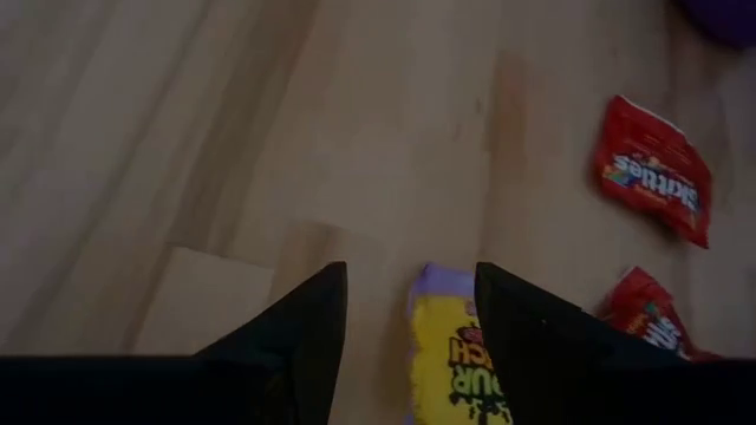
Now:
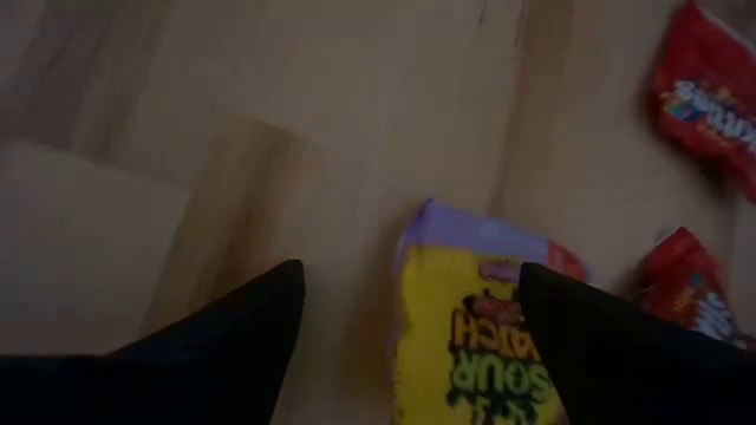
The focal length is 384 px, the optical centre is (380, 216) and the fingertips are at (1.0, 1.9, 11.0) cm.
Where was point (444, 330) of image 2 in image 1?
[444, 351]
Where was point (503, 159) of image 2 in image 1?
[483, 229]
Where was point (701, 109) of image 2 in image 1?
[635, 175]
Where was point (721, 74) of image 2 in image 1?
[650, 148]
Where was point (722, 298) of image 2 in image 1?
[675, 321]
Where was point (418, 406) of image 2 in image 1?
[430, 403]
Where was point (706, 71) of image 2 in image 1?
[638, 146]
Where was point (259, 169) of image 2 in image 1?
[317, 252]
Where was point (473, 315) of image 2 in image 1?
[465, 341]
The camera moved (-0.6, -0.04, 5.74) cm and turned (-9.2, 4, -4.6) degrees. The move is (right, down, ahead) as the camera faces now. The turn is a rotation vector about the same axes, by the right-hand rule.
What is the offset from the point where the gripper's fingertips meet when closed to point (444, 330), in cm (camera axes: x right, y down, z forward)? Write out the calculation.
Same point in image 1: (444, 351)
Lens distortion: small
Without the rotation = (444, 351) rotated by (9.2, -4, 4.6) degrees = (407, 287)
Disparity in y = 287 - 330 = -43 px
Pixels from centre = 287 - 216 = 71 px
Depth = (focal length * move down - pixels from centre * move ahead) / disparity = (384 * (-0.04) - 71 * 5.74) / (-43) = (-15.36 - 407.54) / (-43) = -422.9 / (-43) = 9.8 cm
Right of the camera = (x - centre x) * depth / focal length = (444 - 380) * 9.8 / 384 = 1.6 cm
Down from the camera = (y - centre y) * depth / focal length = (330 - 216) * 9.8 / 384 = 2.9 cm
From the fingertips = (right, down, depth) - fingertips = (1.6, 2.9, 9.8) - (1.0, 1.9, 11.0) = (0.6, 1.0, -1.2) cm
Would the fingertips close on that exact spot? yes
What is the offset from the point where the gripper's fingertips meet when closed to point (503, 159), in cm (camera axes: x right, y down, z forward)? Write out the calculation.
Same point in image 1: (483, 229)
Lens distortion: small
Without the rotation = (483, 229) rotated by (9.2, -4, 4.6) degrees = (456, 175)
Disparity in x = 456 - 503 = -47 px
Pixels from centre = 456 - 380 = 76 px
Depth = (focal length * move right - pixels from centre * move ahead) / disparity = (384 * (-0.6) - 76 * 5.74) / (-47) = (-230.4 - 436.24) / (-47) = -666.64 / (-47) = 14.2 cm
Right of the camera = (x - centre x) * depth / focal length = (503 - 380) * 14.2 / 384 = 4.5 cm
Down from the camera = (y - centre y) * depth / focal length = (159 - 216) * 14.2 / 384 = -2.1 cm
From the fingertips = (right, down, depth) - fingertips = (4.5, -2.1, 14.2) - (1.0, 1.9, 11.0) = (3.5, -4.0, 3.2) cm
Would the fingertips close on that exact spot? no
